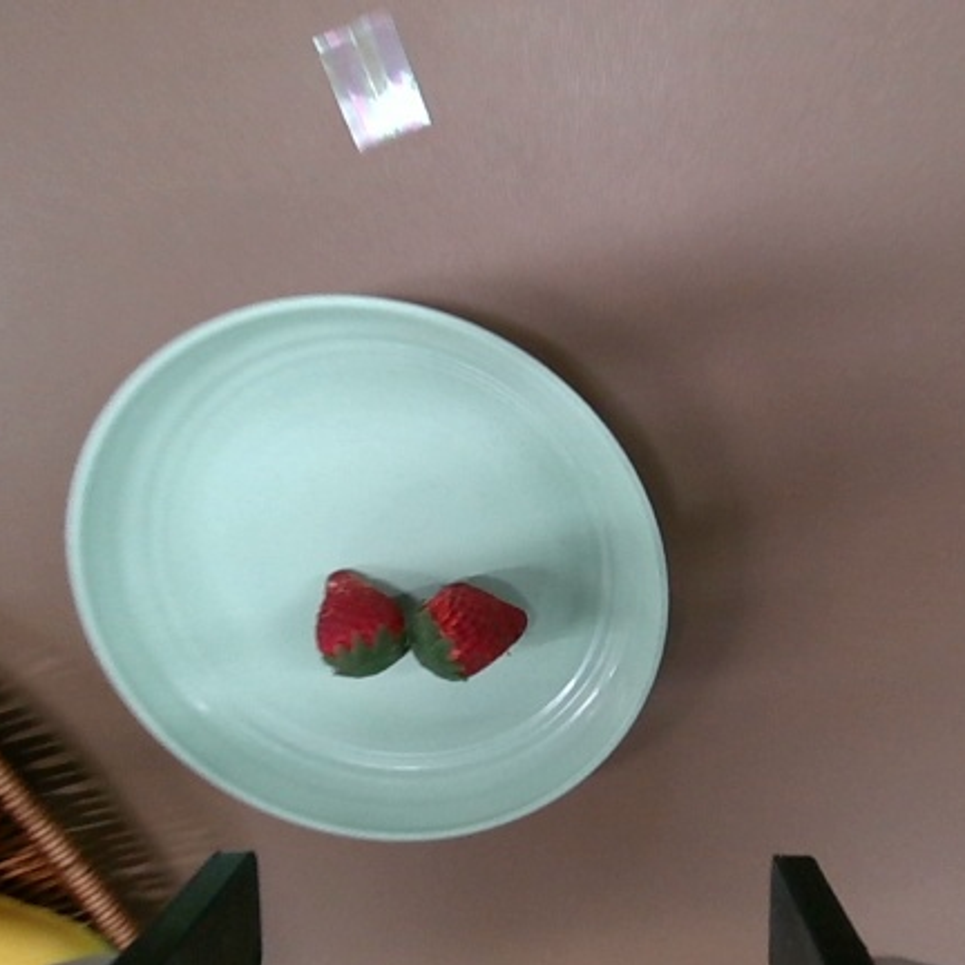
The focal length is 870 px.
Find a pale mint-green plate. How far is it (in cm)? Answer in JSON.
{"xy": [211, 450], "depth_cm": 28.9}
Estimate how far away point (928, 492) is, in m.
0.289
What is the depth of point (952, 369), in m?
0.273
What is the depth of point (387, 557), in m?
0.304
